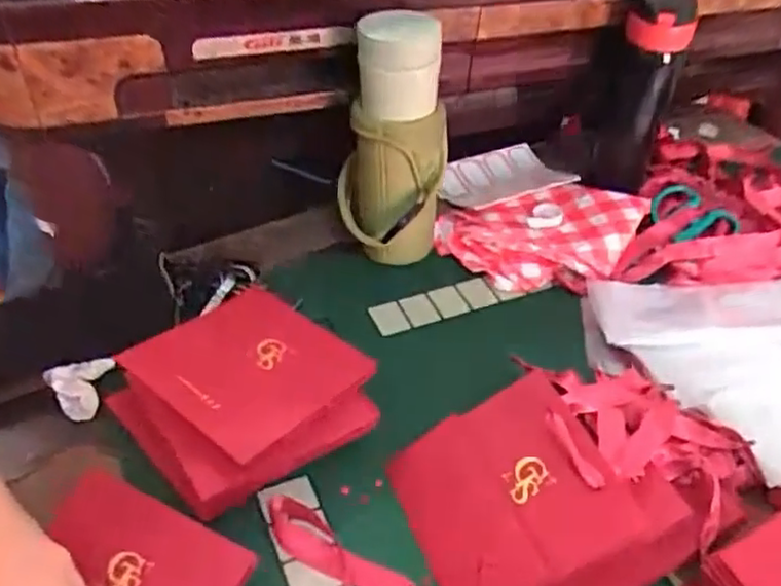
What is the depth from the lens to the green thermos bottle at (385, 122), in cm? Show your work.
Edges: (412, 10), (382, 264)
True size parallel to the image plane ≈ 23.3 cm
Apparent size = sqrt((412 - 382)^2 + (264 - 10)^2) = 256 px
Focal length ≈ 690 px
Distance from the camera = focal length * true size / apparent size = 690 * 23.3 / 256 = 62.8 cm
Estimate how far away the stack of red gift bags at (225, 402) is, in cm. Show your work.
Edges: (163, 476), (373, 359)
True size parallel to the image plane ≈ 18.6 cm
Apparent size = sqrt((373 - 163)^2 + (476 - 359)^2) = 240 px
Distance from the camera = focal length * true size / apparent size = 690 * 18.6 / 240 = 53.5 cm
